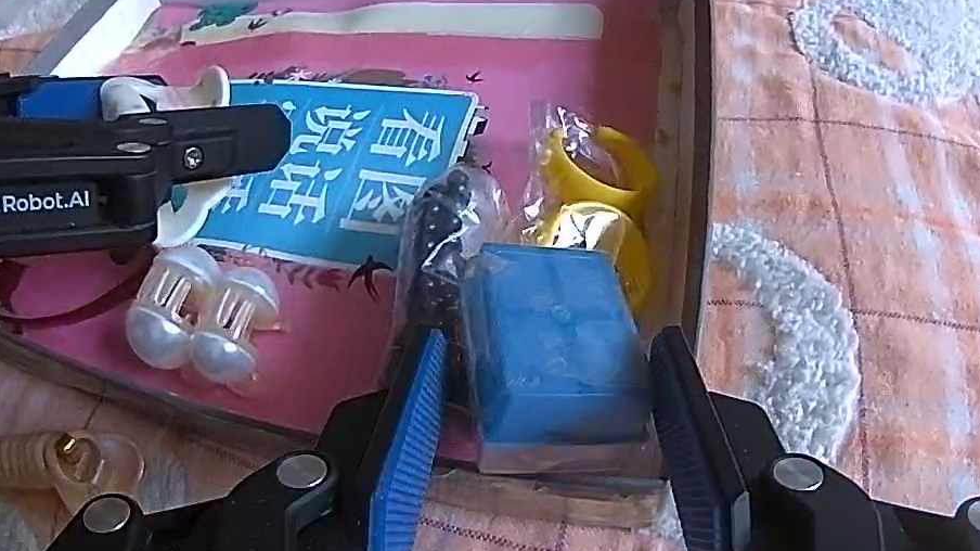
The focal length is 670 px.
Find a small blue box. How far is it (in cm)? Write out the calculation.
Pixel: (555, 357)
Edge pixels: (468, 349), (638, 339)
Size in the image = √((638 − 468)² + (349 − 339)²) = 170 px
True size ≈ 3.0 cm
Distance from the camera = focal length × true size ÷ size in the image = 670 × 3.0 ÷ 170 = 11.8 cm
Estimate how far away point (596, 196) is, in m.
0.19
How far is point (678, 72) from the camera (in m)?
0.24
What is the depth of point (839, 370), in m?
0.16
